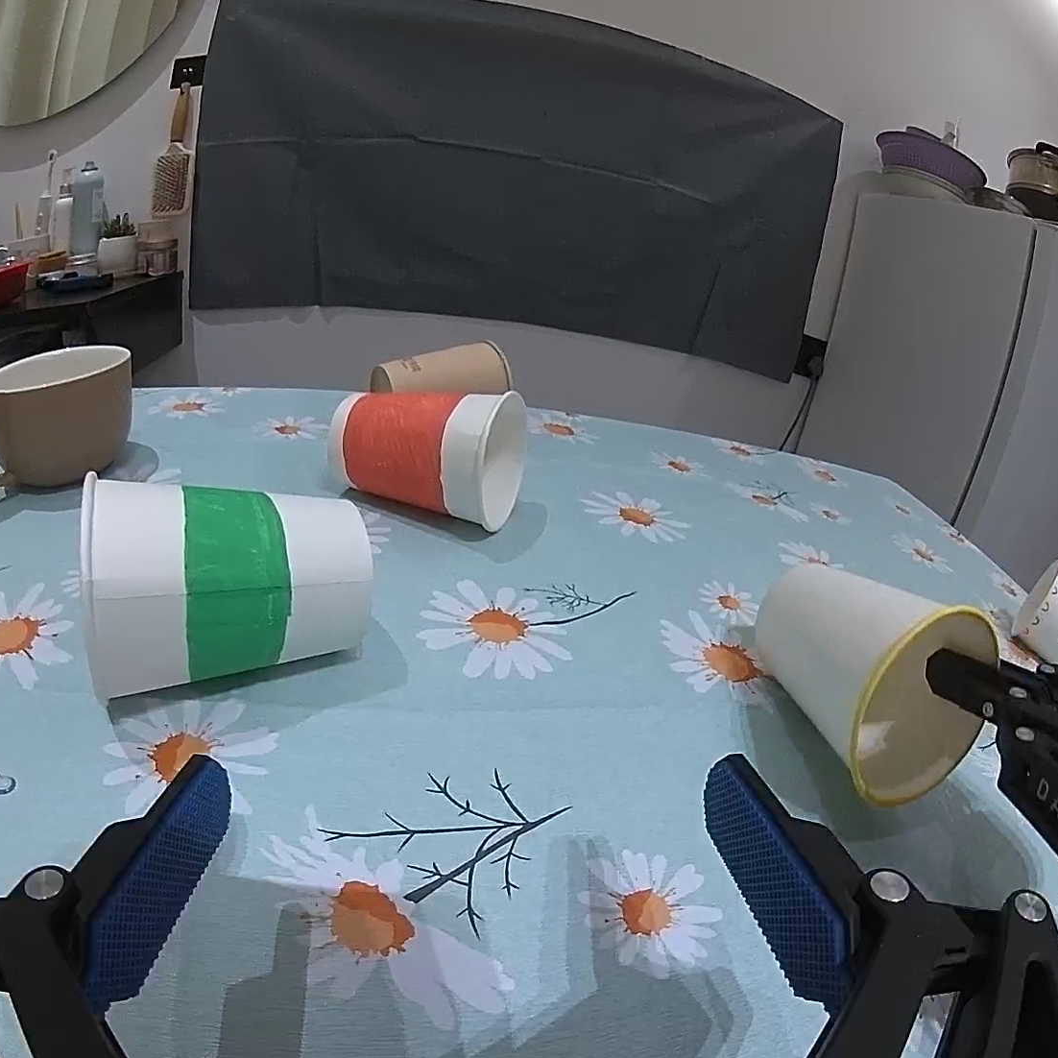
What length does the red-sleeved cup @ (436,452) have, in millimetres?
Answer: 108 mm
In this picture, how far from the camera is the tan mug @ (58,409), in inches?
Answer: 9.9 in
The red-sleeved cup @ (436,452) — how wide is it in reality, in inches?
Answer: 2.2 in
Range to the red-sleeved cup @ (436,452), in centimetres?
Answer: 27.0 cm
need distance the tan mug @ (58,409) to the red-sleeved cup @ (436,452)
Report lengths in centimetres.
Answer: 20.8 cm
